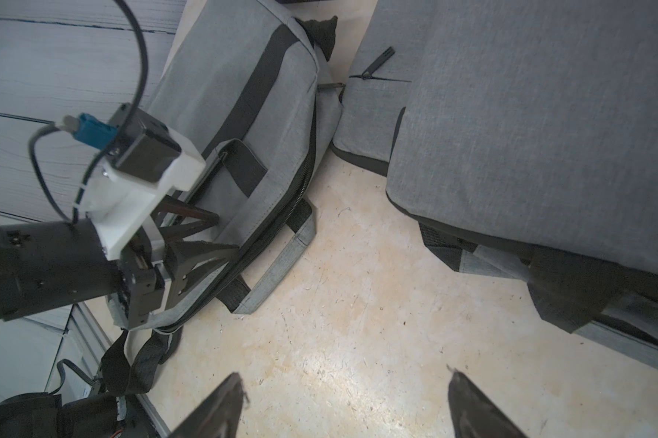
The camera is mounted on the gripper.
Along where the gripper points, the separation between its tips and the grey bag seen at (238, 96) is 11 in.
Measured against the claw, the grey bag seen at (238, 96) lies left.
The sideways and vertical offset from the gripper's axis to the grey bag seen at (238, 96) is 5 in to the left and 4 in up.
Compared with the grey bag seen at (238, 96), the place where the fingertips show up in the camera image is lower.
